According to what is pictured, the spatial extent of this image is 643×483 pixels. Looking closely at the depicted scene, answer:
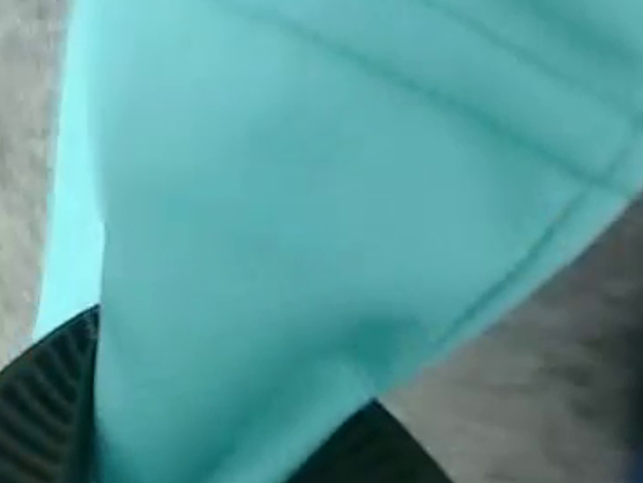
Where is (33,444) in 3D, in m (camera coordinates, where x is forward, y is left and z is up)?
(0.096, 0.034, -0.024)

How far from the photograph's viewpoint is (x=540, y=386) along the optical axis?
0.232m

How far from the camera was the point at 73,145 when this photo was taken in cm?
19.4

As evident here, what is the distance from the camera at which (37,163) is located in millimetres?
199

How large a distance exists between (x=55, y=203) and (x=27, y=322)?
3.7 cm

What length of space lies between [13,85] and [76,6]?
0.026 meters

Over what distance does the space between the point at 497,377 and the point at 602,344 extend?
0.028m

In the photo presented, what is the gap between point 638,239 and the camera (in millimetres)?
215

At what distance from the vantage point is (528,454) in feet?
0.790

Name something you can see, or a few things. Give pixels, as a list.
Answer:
- teal shirt [347, 158]

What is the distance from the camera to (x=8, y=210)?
204 millimetres

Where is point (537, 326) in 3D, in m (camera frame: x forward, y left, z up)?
(0.224, -0.057, -0.022)

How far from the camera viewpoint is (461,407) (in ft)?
0.767

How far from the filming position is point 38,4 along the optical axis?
7.22 inches
